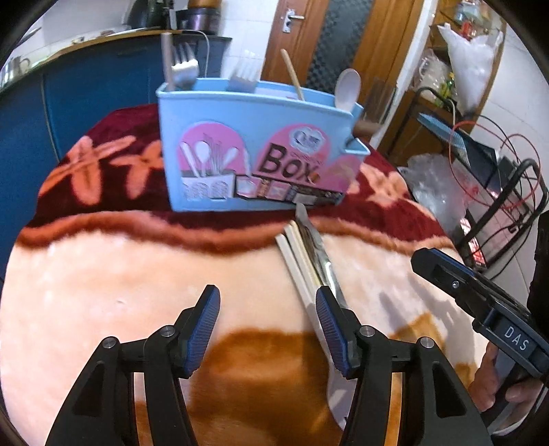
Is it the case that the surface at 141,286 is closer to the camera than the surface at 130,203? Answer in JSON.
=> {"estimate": true}
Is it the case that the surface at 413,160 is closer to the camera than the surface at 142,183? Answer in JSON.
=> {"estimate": false}
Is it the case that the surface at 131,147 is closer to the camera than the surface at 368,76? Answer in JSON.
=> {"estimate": true}
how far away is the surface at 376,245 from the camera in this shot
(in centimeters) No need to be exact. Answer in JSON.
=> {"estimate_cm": 20}
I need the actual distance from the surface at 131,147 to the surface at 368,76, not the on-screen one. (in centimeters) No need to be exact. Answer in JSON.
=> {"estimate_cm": 141}
